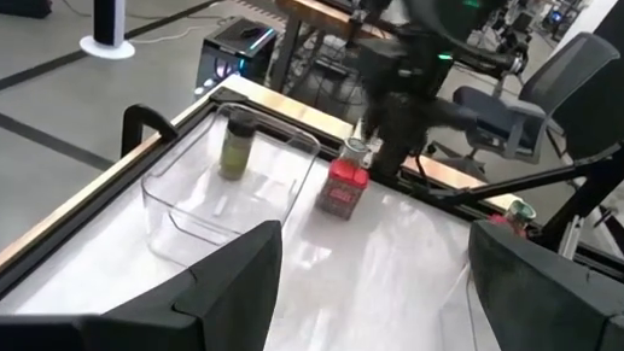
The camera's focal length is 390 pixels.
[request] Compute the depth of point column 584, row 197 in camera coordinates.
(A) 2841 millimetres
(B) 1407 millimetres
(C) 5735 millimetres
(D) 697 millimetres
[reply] D
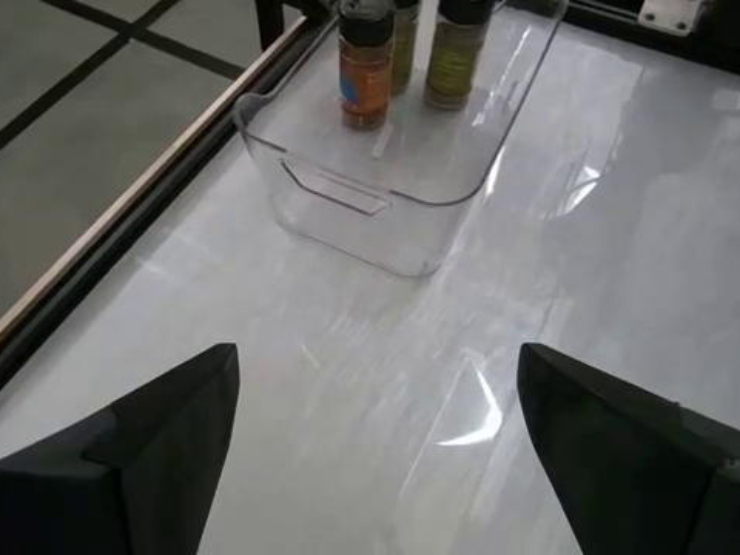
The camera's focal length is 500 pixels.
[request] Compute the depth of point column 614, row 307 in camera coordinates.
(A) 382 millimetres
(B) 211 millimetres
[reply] A
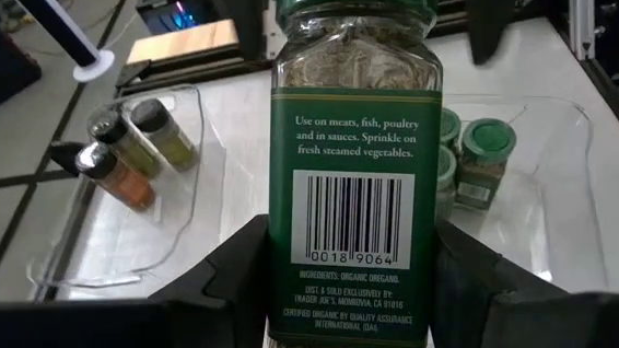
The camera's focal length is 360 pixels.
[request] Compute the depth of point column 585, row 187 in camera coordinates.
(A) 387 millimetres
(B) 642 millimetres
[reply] A
